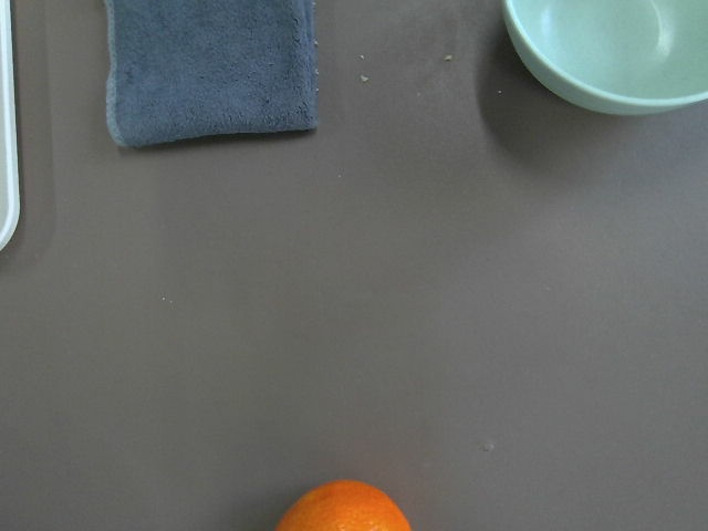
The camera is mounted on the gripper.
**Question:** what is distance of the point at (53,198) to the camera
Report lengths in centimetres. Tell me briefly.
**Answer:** Depth: 31.8cm.

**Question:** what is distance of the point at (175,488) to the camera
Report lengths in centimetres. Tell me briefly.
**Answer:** Depth: 29.5cm.

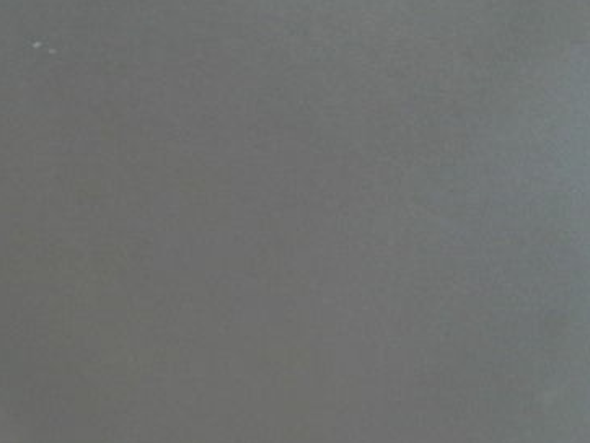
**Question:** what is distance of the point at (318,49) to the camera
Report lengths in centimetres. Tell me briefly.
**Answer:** Depth: 22.4cm.

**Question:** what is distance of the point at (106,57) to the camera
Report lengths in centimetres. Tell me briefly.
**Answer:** Depth: 22.1cm.

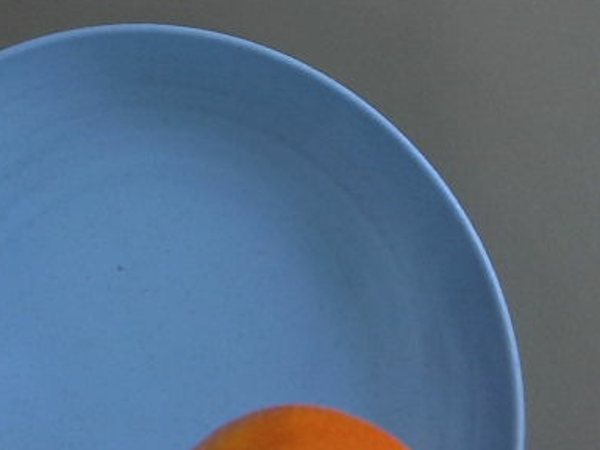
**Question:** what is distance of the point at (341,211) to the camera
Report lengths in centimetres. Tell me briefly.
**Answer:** Depth: 23.5cm.

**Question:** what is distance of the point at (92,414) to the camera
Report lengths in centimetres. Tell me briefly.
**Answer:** Depth: 24.1cm.

